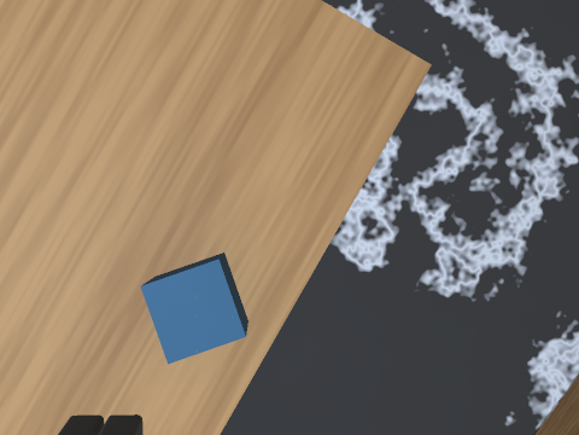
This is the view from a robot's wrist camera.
The Euclidean distance from the block located at [196, 308] to pixel [267, 395] measures 7.2 cm.
Relative to the camera, the block located at [196, 308] sits at a depth of 28.1 cm.
Pixel [267, 395] appears at a camera distance of 32.1 cm.
Straight-line distance, pixel [86, 12] to pixel [519, 218]: 24.6 cm.
